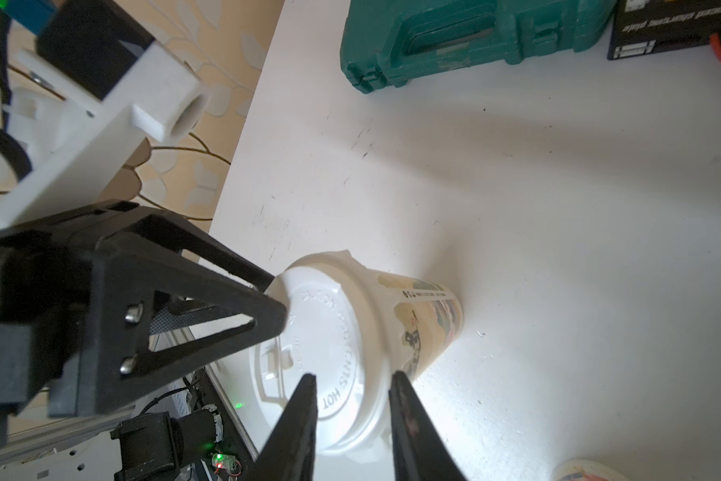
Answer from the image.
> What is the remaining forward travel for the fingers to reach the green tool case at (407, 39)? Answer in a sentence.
Depth-wise, along the approach, the green tool case at (407, 39) lies in front of the fingers by 28.5 centimetres.
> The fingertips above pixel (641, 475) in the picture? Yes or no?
Yes.
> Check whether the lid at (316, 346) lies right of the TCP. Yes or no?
No.
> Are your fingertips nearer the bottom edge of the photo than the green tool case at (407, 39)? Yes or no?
Yes.
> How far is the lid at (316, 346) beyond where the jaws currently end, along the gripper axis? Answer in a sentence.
In the gripper's forward direction, the gap from the tips to the lid at (316, 346) measures 3.2 centimetres.
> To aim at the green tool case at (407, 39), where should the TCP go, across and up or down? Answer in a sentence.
You point straight at the green tool case at (407, 39) after moving 6.0 centimetres right and 13.5 centimetres up.
